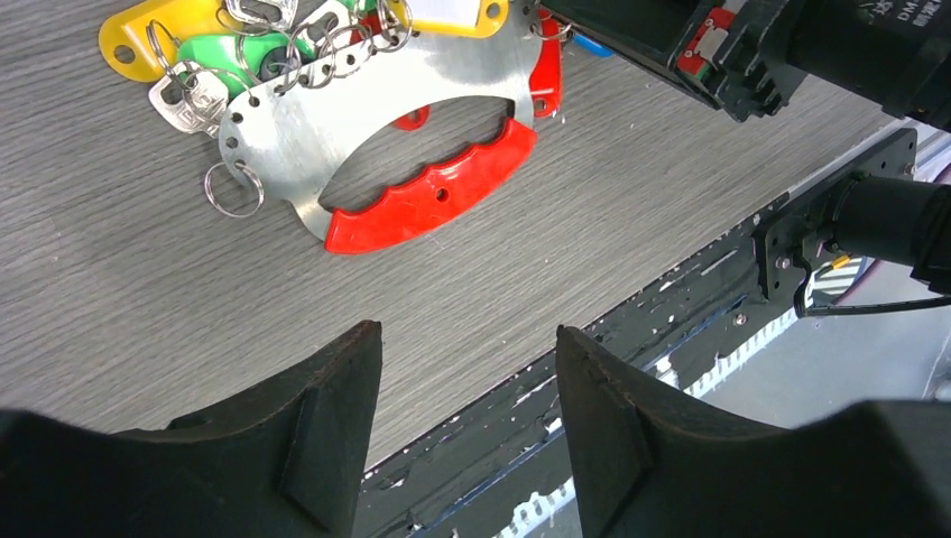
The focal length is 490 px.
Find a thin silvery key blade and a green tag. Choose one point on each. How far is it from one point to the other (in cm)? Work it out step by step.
Thin silvery key blade: at (193, 114), depth ≈ 18.0 cm
Green tag: at (209, 50), depth ≈ 17.3 cm
Offset across the image ≈ 2.3 cm
Depth offset = 18.0 - 17.3 = 0.7 cm
Total distance = √(offset across the image² + depth offset²) = √(2.3² + 0.7²) = 2.4 cm
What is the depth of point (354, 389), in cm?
11.3
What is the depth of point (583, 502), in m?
0.110
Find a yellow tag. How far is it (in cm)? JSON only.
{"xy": [130, 49], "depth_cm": 16.7}
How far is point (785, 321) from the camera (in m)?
0.418
